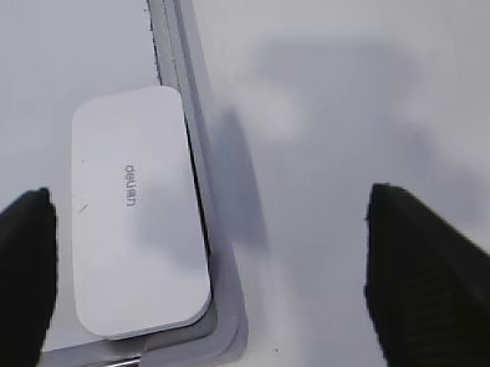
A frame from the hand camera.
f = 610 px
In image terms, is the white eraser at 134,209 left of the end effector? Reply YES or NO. YES.
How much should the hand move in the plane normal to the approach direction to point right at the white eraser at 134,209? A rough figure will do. Shift 3 cm left and 10 cm down.
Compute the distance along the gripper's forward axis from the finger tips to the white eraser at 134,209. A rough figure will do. 15 cm ahead.
